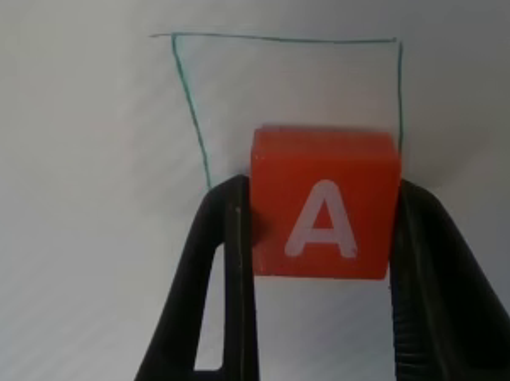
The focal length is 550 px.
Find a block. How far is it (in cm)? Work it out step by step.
Location: (322, 170)
Endpoints: (322, 277), (327, 130)
Size in the image = √((327 − 322)² + (277 − 130)²) = 147 px
Physical size ≈ 3.1 cm
Distance from the camera = focal length × physical size / size in the image = 550 × 3.1 / 147 = 11.6 cm
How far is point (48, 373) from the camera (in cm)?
15.9
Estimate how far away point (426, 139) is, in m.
0.123
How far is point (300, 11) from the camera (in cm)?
11.2
